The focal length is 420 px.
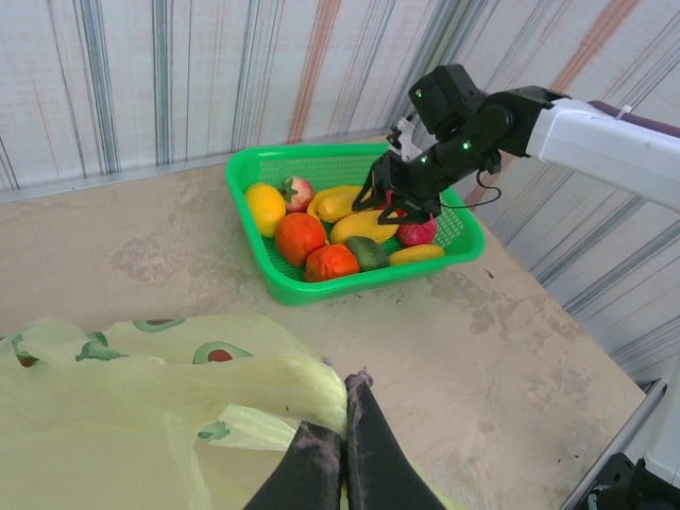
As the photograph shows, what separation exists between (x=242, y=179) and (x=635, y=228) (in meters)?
0.649

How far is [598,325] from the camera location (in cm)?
77.7

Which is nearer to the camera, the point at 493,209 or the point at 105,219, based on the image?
the point at 105,219

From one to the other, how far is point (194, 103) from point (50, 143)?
0.213 metres

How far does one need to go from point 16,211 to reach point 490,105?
0.614m

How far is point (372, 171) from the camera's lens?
0.567 m

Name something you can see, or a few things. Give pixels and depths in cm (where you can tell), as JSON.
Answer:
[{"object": "basket", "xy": [319, 289], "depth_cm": 50.4}, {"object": "bag", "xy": [160, 367]}]

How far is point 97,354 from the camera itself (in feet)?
1.271

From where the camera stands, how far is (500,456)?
1.772 feet

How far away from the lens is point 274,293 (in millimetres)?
560

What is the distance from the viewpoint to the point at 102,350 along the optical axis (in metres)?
0.393

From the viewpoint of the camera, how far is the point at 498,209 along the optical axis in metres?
0.875

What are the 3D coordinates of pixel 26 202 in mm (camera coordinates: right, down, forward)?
(-429, -69, 567)

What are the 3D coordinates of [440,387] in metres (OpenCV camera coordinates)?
(0.147, 0.189, 0.578)

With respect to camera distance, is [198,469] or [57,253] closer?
[198,469]

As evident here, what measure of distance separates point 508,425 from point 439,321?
17.3 centimetres

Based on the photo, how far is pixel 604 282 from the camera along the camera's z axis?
748 mm

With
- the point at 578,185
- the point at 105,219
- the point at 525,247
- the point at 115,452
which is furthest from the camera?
the point at 525,247
